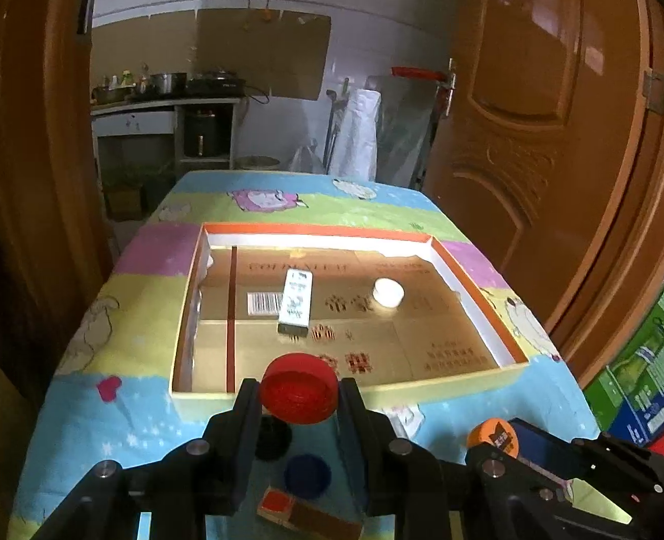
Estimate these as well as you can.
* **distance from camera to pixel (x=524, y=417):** 228 mm
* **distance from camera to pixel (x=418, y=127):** 1489 mm
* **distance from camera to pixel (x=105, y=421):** 154 mm
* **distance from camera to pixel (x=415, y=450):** 73 mm
